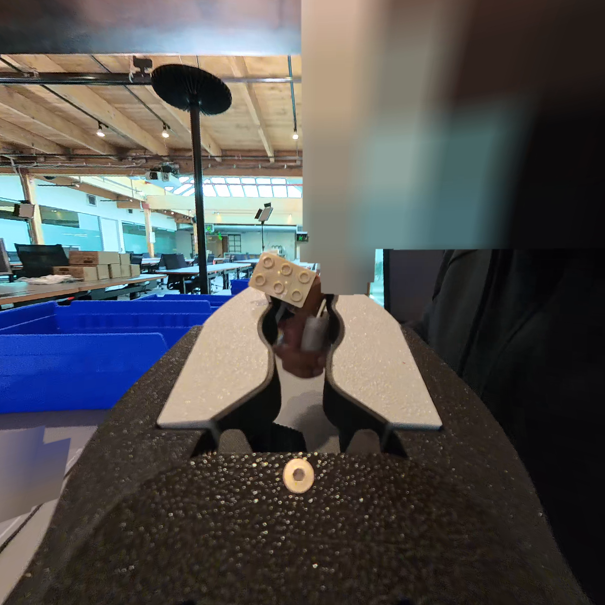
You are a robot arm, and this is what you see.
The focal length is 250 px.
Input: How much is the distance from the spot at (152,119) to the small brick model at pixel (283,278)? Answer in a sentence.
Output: As the crow flies, the spot at (152,119) to the small brick model at pixel (283,278) is 616.2 centimetres.
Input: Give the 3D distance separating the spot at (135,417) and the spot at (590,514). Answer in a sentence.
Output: The estimated distance from the spot at (590,514) to the spot at (135,417) is 22.0 centimetres.
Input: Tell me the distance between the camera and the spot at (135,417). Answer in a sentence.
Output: From the viewpoint of this photo, the spot at (135,417) is 6.2 centimetres away.
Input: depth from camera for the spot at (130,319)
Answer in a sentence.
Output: In this image, the depth of the spot at (130,319) is roughly 48.6 centimetres.
